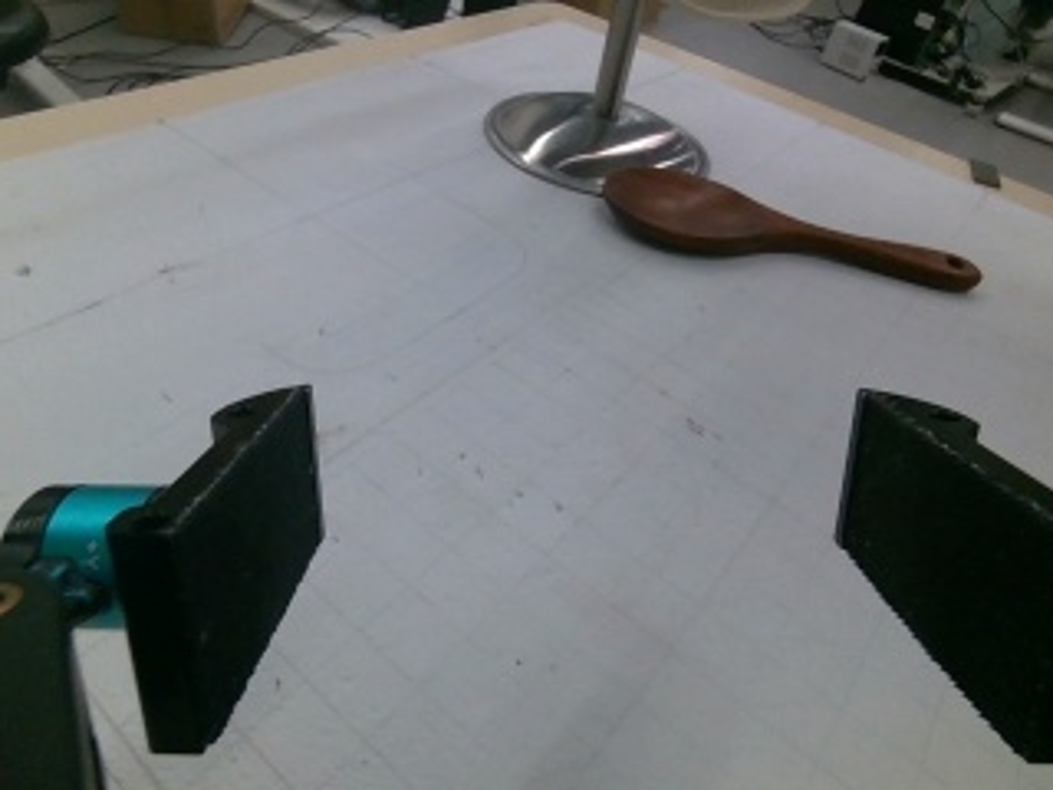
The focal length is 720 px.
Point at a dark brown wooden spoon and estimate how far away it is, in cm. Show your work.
Pixel: (768, 232)
Edge pixels: (602, 192), (975, 285)
Size in the image = √((975 − 602)² + (285 − 192)²) = 384 px
Real size ≈ 21.3 cm
Depth = focal length × real size / size in the image = 720 × 21.3 / 384 = 39.9 cm
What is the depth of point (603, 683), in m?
0.20
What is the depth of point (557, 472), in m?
0.26
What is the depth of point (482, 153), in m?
0.43
